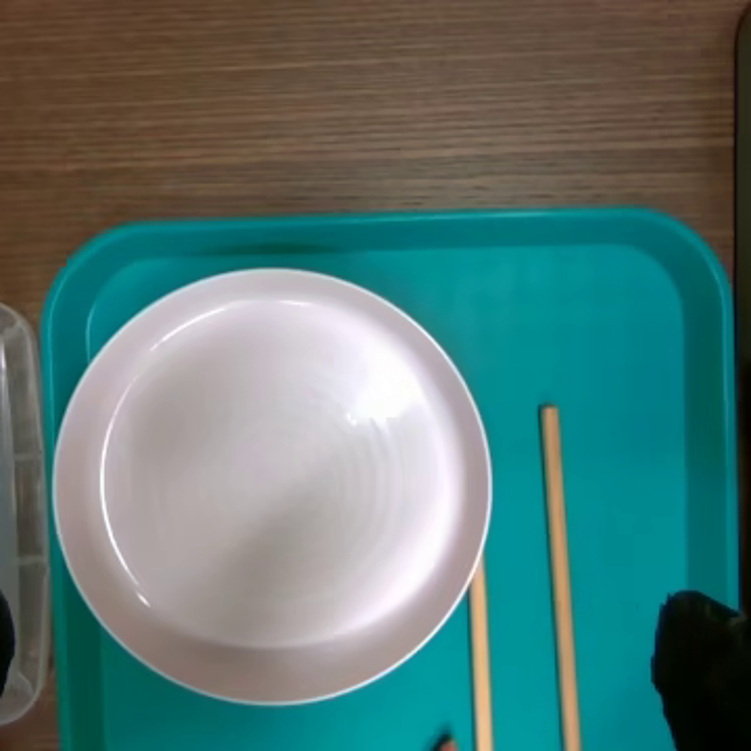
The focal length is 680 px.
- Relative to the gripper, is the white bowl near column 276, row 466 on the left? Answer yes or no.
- Yes
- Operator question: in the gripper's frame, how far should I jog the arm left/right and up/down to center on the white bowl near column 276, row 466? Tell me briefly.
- Move 1.1 in to the left and 3.9 in down.
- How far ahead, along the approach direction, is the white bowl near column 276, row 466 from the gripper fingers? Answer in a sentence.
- Counting only the direction the gripper points, the white bowl near column 276, row 466 is ahead of the jaw tips by 7.3 in.
